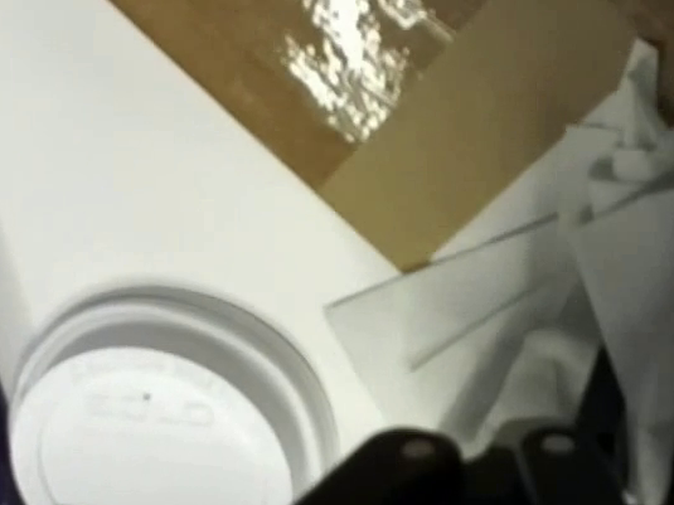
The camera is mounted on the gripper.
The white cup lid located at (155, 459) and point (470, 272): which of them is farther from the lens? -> The white cup lid located at (155, 459).
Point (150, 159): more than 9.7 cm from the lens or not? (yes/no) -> Yes.
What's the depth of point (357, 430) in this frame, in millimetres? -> 243 mm.
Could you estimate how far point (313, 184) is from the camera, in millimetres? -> 169 mm.
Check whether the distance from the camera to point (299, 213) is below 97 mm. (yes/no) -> No.
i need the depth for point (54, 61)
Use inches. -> 9.0 in.
